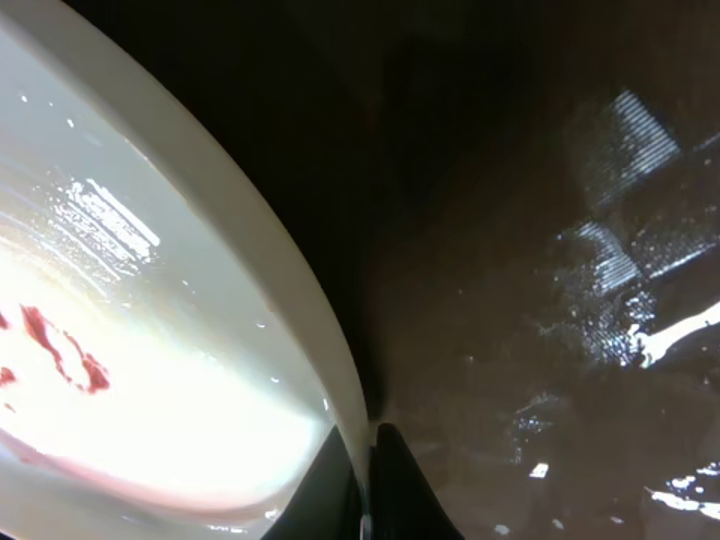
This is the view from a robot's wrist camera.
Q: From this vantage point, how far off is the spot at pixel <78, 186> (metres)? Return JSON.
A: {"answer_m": 0.084}
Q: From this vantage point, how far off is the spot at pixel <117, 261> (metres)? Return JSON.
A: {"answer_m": 0.091}
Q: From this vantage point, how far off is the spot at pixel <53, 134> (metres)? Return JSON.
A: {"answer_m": 0.079}
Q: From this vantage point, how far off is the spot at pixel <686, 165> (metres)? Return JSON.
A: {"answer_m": 0.061}
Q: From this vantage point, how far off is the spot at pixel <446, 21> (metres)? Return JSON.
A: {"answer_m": 0.060}
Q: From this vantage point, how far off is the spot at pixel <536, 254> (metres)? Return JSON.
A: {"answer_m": 0.074}
